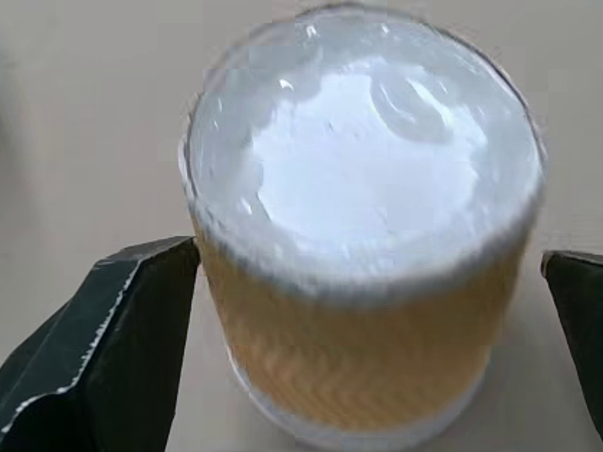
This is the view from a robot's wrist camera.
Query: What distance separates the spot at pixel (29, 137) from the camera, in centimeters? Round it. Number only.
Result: 20
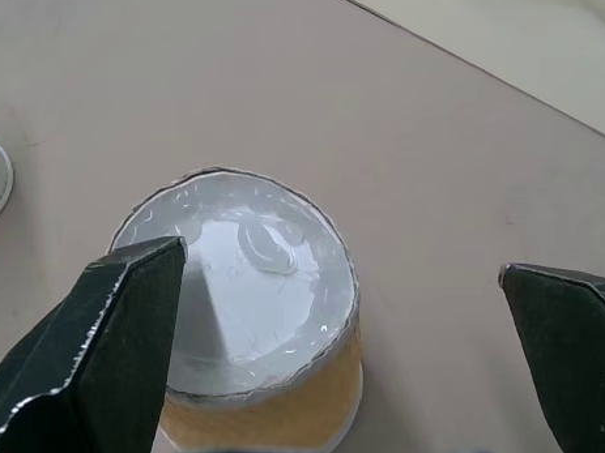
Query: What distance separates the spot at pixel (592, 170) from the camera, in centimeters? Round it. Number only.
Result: 25
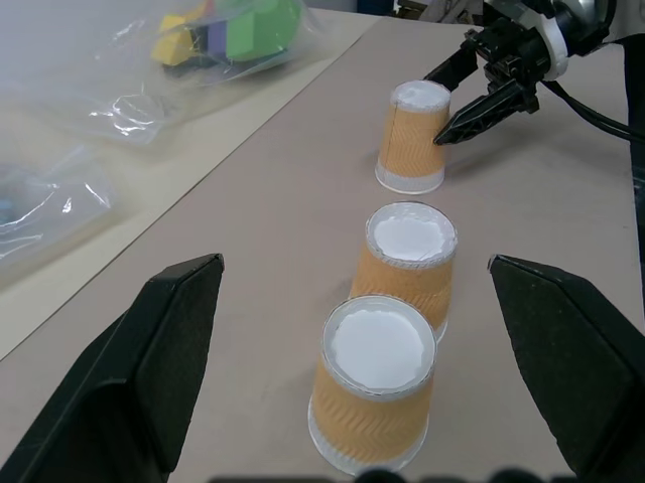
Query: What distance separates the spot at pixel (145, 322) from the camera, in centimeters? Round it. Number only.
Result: 7
